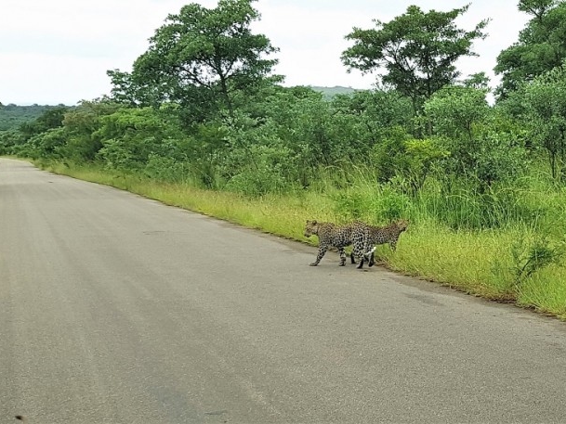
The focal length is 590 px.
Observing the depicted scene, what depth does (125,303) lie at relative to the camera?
7.17 metres

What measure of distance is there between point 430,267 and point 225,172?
46.5ft

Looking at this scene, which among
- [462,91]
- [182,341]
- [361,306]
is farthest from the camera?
[462,91]

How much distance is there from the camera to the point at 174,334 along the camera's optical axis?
5901mm

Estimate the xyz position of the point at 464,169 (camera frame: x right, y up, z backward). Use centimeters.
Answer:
(371, 88, -1208)

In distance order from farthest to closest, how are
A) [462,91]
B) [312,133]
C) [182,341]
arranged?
1. [312,133]
2. [462,91]
3. [182,341]

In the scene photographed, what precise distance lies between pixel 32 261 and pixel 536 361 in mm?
8266

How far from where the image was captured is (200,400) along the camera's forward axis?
428 centimetres

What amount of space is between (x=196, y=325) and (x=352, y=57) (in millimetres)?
20358

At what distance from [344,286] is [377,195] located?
535 centimetres

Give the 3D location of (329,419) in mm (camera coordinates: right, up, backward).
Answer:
(305, -1367, -3900)

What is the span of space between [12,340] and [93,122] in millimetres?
41268

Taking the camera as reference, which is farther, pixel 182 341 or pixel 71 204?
pixel 71 204

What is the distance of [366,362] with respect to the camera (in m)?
4.93

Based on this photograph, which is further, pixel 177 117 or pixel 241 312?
pixel 177 117

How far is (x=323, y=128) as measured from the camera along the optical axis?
60.6 feet

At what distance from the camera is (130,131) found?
99.5 feet

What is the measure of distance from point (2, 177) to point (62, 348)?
39458 millimetres

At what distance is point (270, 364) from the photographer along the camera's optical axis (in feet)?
16.3

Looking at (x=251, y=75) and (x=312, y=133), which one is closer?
(x=312, y=133)

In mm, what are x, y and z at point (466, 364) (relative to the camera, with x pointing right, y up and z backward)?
(1498, -1247, -4830)

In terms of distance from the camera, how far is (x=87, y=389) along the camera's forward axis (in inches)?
179

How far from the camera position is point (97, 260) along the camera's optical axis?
10.2 m
